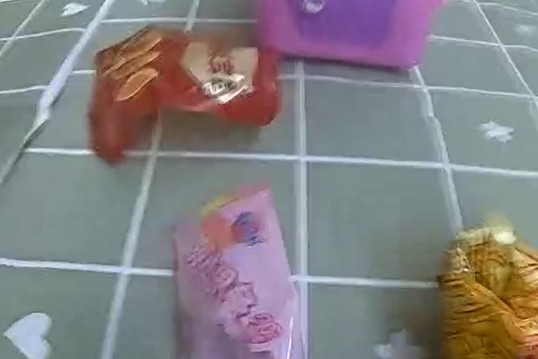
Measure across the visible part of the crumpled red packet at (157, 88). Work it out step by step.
Actual size ~ 6.9 cm
Opposite edges: (88, 105), (280, 58)
Apparent size = sqrt((280 - 88)**2 + (105 - 58)**2) = 198 px
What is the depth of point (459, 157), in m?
0.180
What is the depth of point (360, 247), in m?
0.157
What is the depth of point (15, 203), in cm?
16.7
